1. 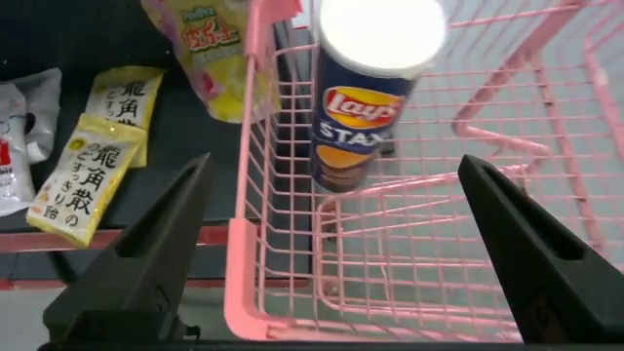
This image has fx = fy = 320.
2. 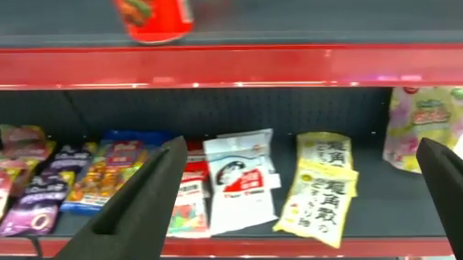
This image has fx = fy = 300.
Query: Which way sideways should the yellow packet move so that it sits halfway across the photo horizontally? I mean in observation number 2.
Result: Left
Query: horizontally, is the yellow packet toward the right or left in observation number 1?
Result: Left
